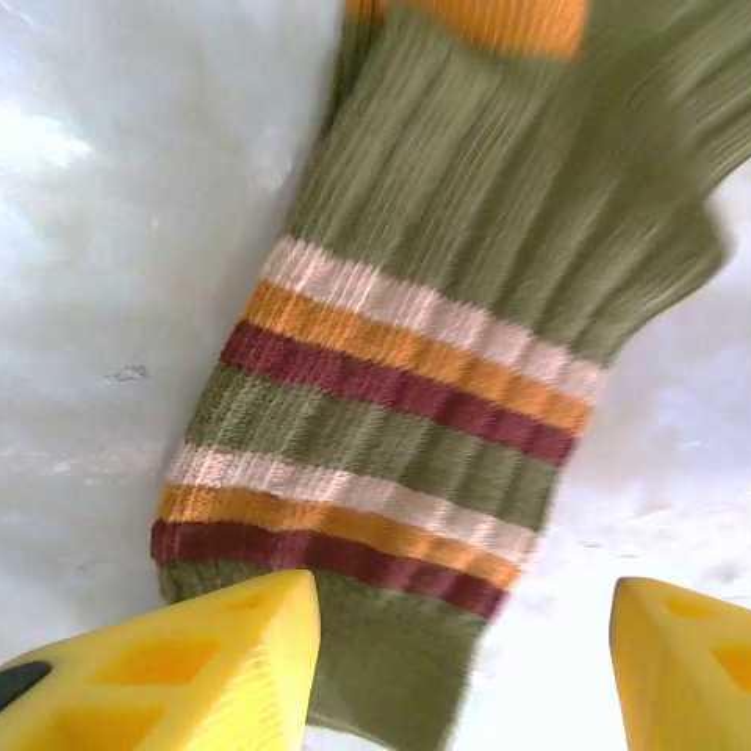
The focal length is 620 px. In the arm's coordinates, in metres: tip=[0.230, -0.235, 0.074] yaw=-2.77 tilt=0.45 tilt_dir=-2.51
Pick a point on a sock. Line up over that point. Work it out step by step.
Sock: at (496, 215)
Where the gripper would land: (365, 459)
Error right in the picture ≈ 0.031 m
Error up in the picture ≈ 0.054 m
Picture right, in the arm's axes = (cos(yaw), sin(yaw)) = (cos(-2.77), sin(-2.77)) = (-0.932, -0.363)
Picture up, in the arm's axes = (-sin(yaw), cos(yaw)) = (0.363, -0.932)
Move = error right × picture right + error up × picture up = 0.031 × (-0.932, -0.363) + 0.054 × (0.363, -0.932) = (-0.009, -0.062) m
Target = tip + move = (0.230, -0.235) + (-0.009, -0.062) = (0.221, -0.297) m
Distance to move = √((-0.009)² + (-0.062)²) = 0.063 m
Already lined up (within 0.02 m)? 0.063 ≥ 0.02, so no
